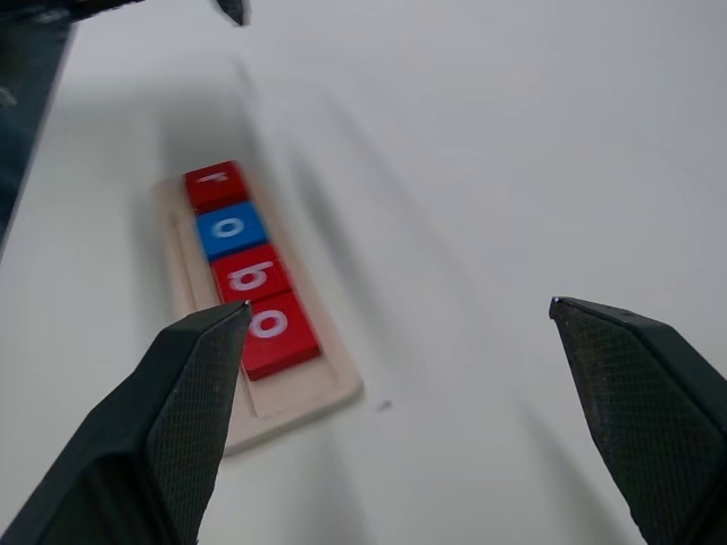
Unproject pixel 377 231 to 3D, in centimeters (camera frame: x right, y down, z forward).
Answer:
(1.1, -2.2, 23.8)

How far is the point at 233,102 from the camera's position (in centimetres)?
32.5

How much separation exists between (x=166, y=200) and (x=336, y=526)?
0.19 metres

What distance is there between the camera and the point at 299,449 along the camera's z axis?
16.5 centimetres

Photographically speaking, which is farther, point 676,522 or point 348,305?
point 348,305

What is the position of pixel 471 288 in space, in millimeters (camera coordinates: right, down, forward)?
(54, 8, 211)

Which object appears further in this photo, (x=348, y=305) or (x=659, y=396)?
(x=348, y=305)

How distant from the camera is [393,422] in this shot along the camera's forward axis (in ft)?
0.56

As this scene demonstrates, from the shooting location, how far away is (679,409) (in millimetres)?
63

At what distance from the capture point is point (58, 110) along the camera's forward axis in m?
0.32

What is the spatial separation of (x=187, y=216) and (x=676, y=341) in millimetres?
227

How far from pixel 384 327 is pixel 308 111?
18.9 cm

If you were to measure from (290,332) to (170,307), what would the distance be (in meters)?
0.06

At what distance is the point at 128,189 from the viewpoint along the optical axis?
0.863ft

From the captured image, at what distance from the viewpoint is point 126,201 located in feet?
0.84

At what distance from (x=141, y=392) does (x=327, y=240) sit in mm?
174

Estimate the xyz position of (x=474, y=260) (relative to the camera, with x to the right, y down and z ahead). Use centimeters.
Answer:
(5.8, -0.6, 22.3)

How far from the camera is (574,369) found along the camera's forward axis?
95 mm

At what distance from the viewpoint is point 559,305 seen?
10.1 centimetres

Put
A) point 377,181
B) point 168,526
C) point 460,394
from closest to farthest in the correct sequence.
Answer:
point 168,526 < point 460,394 < point 377,181

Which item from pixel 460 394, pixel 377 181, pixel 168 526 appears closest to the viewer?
pixel 168 526

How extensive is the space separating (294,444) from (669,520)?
0.12m

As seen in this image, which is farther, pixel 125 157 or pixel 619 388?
pixel 125 157
